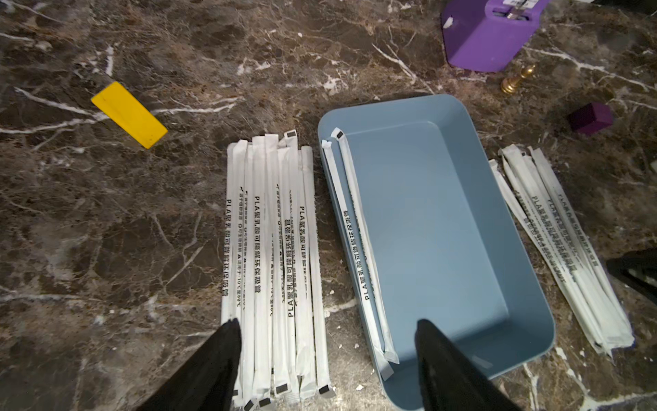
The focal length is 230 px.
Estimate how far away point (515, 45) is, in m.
0.317
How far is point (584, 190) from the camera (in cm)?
32.4
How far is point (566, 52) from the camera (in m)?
0.392
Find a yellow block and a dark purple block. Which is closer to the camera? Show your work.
Yellow block: at (115, 100), depth ~ 22.6 cm
Dark purple block: at (594, 117), depth ~ 32.4 cm
Comparison: 22.6 < 32.4
Closer: yellow block
